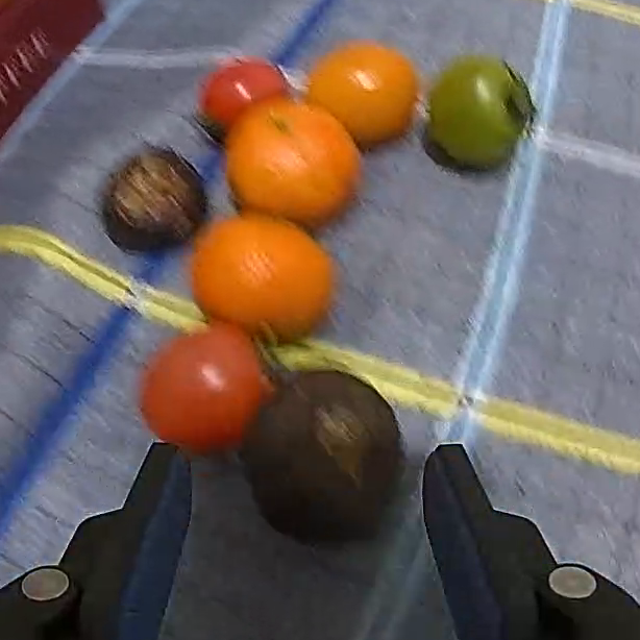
Would you mind estimating how wide the dark fruit at (322, 451) is?
Answer: 1.4 in
Next, the distance between the green round fruit at (478, 98) and the dark fruit at (322, 451).
Answer: 4.7 in
For the dark fruit at (322, 451) and the green round fruit at (478, 98), which is farther from the camera?
Answer: the green round fruit
